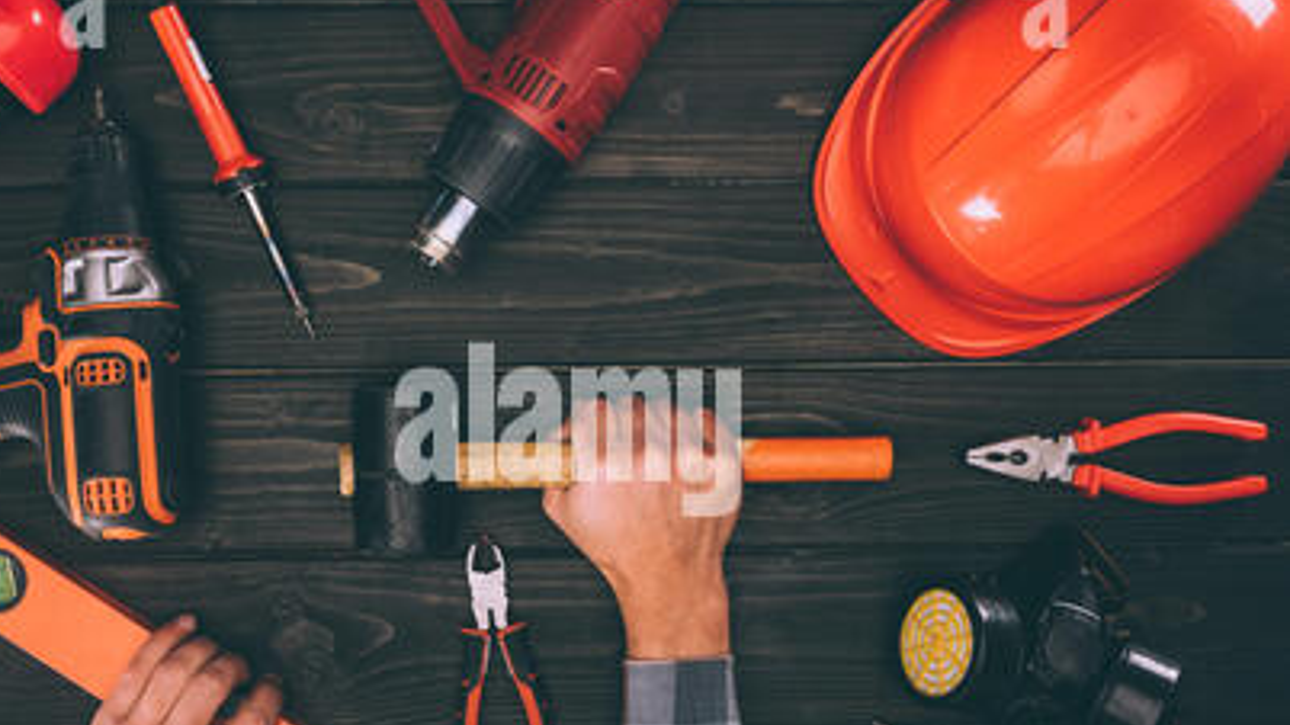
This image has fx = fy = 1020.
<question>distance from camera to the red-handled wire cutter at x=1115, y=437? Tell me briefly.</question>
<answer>59.0 centimeters.</answer>
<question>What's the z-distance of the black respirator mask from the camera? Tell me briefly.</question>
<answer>56.6 centimeters from the camera.</answer>
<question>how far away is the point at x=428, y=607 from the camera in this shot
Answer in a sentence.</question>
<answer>The depth is 62.6 centimeters.</answer>
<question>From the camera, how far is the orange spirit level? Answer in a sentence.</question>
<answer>Its depth is about 60.7 centimeters.</answer>
